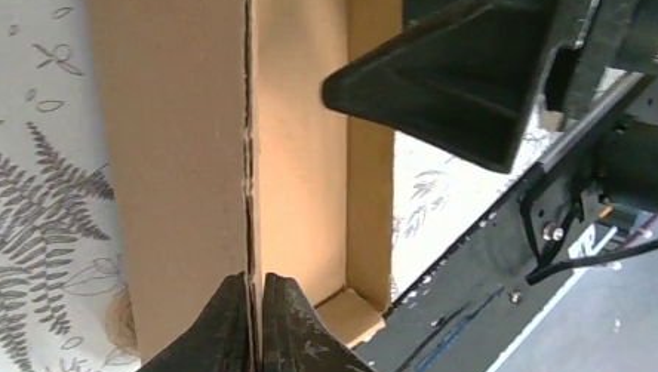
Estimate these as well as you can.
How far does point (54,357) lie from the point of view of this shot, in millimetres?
269 millimetres
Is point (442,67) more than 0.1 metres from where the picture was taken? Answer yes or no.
yes
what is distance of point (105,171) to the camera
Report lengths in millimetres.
263 millimetres
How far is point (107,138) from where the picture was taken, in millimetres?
253 millimetres
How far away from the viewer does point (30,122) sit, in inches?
9.4 inches
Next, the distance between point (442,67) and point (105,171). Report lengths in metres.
0.142 metres
